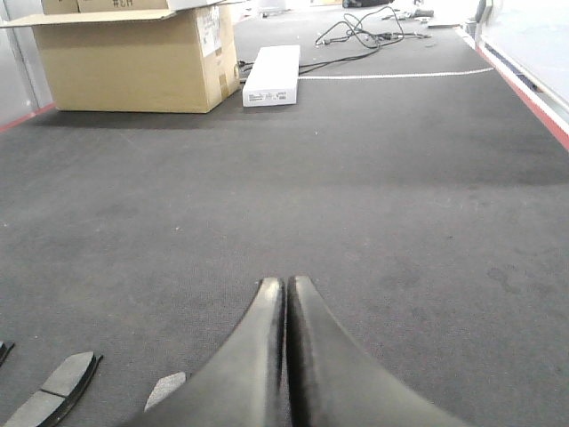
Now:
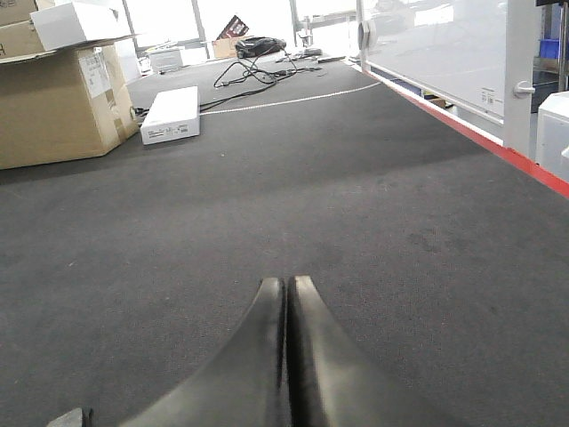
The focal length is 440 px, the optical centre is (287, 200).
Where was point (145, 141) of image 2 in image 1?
[245, 103]
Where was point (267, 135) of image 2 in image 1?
[362, 117]
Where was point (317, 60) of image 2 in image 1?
[427, 25]
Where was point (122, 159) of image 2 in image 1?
[223, 120]
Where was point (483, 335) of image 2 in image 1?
[542, 394]
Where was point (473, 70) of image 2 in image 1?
out of view
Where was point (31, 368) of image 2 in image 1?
[144, 323]
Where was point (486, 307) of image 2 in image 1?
[552, 366]
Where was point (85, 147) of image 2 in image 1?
[192, 102]
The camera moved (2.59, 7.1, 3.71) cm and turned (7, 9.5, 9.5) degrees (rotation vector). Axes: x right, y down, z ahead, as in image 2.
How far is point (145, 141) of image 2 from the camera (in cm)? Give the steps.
Same point in image 1: (245, 103)
Lens distortion: small
With the camera's turn undone = (245, 103) rotated by (-7, -9.5, -9.5) degrees = (160, 170)
Shift in y = 170 - 141 = 29 px
Pixels from centre = 170 - 200 = -30 px
Depth = (focal length * move down - pixels from centre * move ahead) / shift = (440 * 7.1 - (-30) * 3.71) / 29 = (3124 - (-111.3)) / 29 = 3235.3 / 29 = 111.6 cm
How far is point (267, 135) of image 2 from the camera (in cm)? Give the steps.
Same point in image 1: (362, 117)
Lens distortion: small
With the camera's turn undone = (362, 117) rotated by (-7, -9.5, -9.5) degrees = (278, 167)
Shift in y = 167 - 135 = 32 px
Pixels from centre = 167 - 200 = -33 px
Depth = (focal length * move down - pixels from centre * move ahead) / shift = (440 * 7.1 - (-33) * 3.71) / 32 = (3124 - (-122.43)) / 32 = 3246.43 / 32 = 101.5 cm
